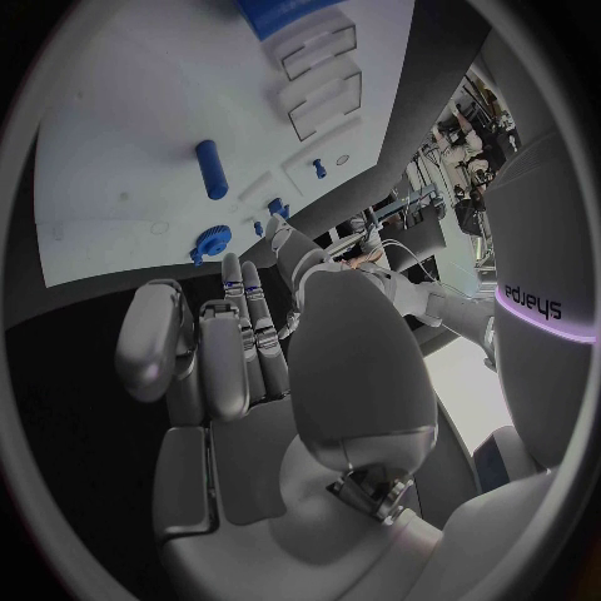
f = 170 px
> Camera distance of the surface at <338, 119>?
Its depth is about 14.3 cm.
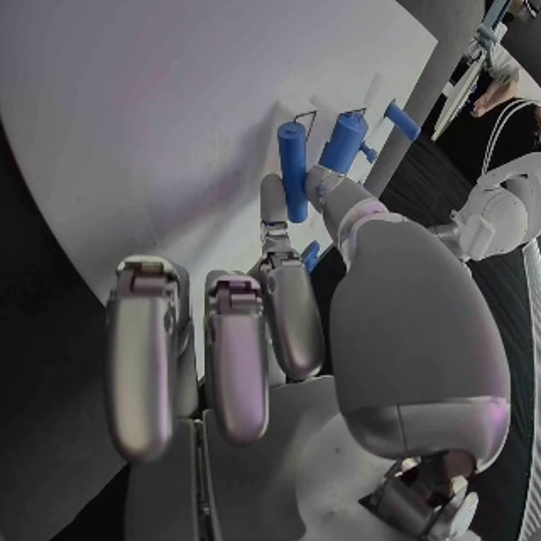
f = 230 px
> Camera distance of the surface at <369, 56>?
Its depth is about 12.0 cm.
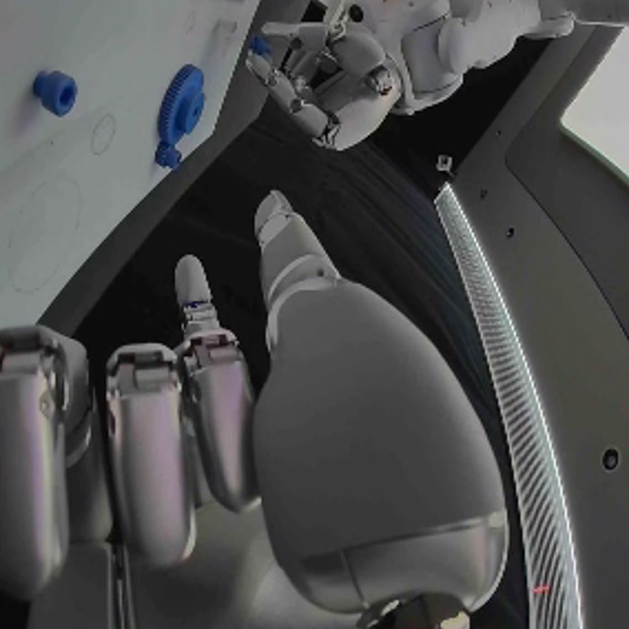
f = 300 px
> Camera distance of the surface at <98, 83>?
Its depth is about 11.4 cm.
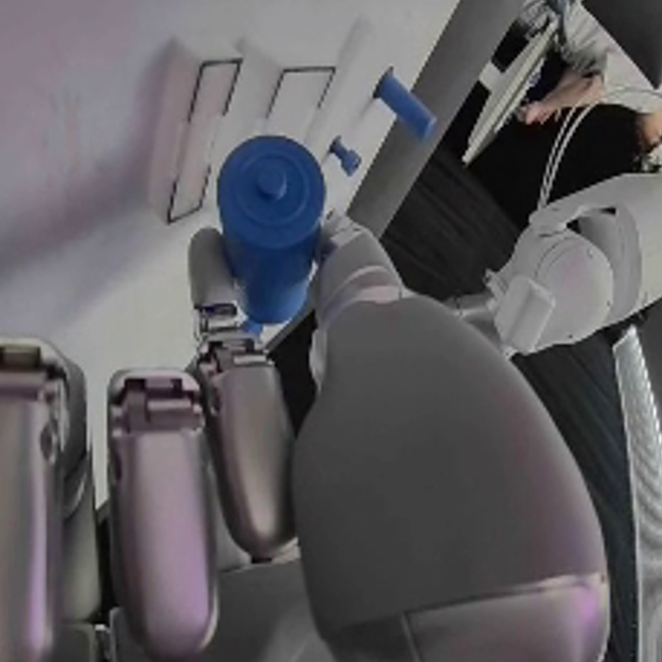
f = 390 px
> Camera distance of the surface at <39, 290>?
Its depth is about 10.8 cm.
